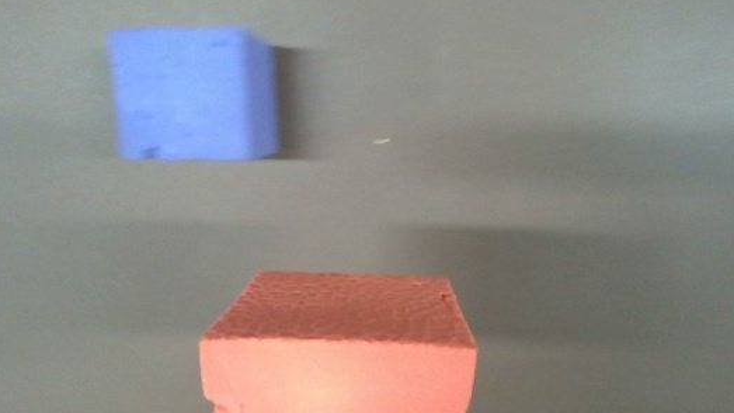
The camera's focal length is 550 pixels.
To fit around the purple-blue cube, the fingers should spread 7.6 cm.
